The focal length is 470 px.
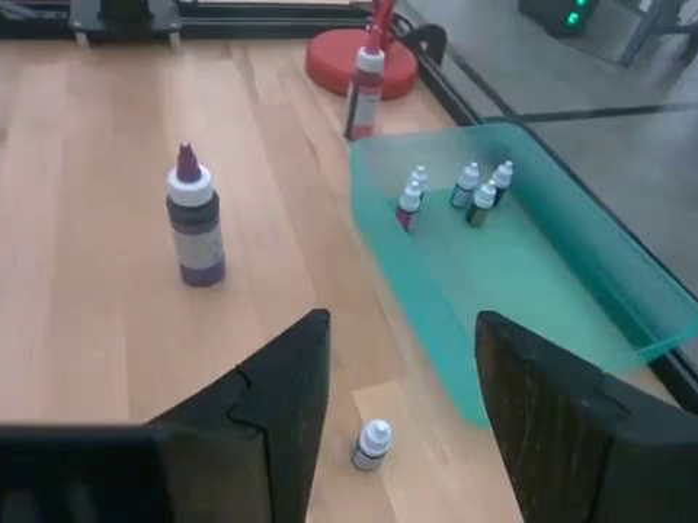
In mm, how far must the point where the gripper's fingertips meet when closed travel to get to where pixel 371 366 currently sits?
242

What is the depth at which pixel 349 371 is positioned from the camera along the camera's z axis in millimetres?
340

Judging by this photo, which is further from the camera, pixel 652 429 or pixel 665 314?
pixel 665 314

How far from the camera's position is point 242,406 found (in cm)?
6.5

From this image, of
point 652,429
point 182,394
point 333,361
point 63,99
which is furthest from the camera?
point 63,99

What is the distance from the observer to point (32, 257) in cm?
36.7

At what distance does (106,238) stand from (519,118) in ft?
7.384

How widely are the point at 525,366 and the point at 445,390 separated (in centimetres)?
27.4

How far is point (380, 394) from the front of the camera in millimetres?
331

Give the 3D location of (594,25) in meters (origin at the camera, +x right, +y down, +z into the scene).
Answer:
(1.578, -1.520, 2.993)

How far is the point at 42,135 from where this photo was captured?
464 millimetres

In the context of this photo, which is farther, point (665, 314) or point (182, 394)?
point (665, 314)

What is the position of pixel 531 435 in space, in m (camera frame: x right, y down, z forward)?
(0.030, 0.029, 0.078)

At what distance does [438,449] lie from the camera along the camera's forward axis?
1.017ft

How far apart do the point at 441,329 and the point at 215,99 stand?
1.266 feet

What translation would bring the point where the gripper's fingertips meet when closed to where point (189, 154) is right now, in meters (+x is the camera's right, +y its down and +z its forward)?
(-0.112, -0.085, 0.189)

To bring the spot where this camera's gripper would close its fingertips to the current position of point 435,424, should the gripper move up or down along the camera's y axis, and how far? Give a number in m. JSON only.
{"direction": "down", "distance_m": 0.093}

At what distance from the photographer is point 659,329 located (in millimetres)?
360

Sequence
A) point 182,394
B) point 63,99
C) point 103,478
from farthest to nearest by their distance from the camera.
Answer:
point 63,99
point 182,394
point 103,478

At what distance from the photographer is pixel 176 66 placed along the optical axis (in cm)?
58.2

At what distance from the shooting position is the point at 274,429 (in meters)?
0.065

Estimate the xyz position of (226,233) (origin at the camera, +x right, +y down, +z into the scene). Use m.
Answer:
(-0.106, -0.024, 0.412)

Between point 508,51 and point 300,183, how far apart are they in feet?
9.121

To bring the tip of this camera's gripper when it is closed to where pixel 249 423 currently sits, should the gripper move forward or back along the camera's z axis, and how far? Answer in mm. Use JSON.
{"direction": "back", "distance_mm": 48}

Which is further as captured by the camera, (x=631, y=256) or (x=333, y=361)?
(x=631, y=256)

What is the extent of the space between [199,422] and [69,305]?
0.337m

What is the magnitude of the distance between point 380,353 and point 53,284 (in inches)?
9.77
